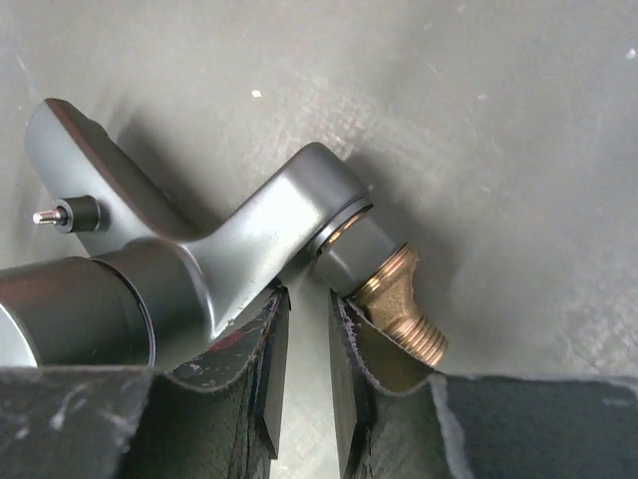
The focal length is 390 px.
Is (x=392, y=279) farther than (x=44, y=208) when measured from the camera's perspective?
No

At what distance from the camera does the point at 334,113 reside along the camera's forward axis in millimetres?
143

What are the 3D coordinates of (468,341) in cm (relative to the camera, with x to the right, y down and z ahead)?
(5.0, 3.3, 13.0)

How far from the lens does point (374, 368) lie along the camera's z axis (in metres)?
0.076

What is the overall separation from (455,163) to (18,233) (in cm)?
28.6

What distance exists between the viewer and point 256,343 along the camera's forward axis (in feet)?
0.298

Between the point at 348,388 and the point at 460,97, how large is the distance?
0.094 m

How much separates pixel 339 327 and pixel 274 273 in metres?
0.034

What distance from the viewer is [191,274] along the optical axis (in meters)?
0.140

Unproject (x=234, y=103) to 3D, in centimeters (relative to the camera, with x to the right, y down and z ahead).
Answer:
(-3.6, -5.9, 16.5)

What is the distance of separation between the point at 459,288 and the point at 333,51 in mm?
95

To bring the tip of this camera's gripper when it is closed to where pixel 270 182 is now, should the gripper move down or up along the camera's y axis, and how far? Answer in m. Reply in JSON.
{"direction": "up", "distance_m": 0.040}

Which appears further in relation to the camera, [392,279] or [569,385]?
[392,279]

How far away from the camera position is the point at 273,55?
6.02 inches

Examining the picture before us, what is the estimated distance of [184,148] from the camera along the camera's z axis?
181mm

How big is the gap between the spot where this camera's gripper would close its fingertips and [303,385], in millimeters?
43

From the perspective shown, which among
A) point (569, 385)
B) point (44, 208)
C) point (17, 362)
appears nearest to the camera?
point (569, 385)

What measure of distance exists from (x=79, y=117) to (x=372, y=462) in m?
0.184

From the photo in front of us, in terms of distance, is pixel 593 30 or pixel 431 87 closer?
pixel 593 30

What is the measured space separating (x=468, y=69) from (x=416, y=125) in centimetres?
2.2

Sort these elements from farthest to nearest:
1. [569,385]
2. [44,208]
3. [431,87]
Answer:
[44,208]
[431,87]
[569,385]

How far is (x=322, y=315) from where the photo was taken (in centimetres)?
15.6

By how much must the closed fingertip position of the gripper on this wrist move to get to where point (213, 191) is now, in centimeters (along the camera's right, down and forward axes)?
(-4.4, -4.3, 2.7)

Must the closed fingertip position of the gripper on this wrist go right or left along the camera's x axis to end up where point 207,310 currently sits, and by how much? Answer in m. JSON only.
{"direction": "left", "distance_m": 0.036}

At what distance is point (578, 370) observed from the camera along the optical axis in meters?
0.115

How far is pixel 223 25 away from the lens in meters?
0.163

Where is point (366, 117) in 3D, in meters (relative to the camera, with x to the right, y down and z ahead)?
(0.017, -0.044, 0.138)
